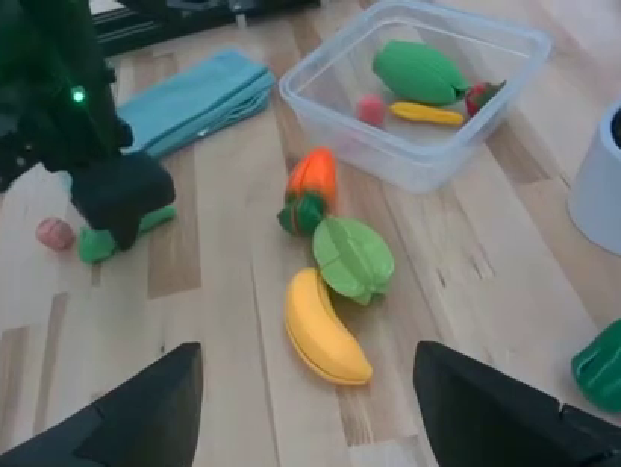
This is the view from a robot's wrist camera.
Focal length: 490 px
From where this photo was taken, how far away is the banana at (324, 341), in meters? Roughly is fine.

Depth: 0.32 m.

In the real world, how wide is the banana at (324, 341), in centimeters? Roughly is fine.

Close to 3 cm.

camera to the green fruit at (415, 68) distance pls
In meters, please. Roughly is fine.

0.44 m or so.

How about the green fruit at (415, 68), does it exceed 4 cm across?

yep

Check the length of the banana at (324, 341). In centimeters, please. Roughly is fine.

That's around 8 cm.

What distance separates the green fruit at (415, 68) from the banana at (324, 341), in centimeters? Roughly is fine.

Just about 28 cm.

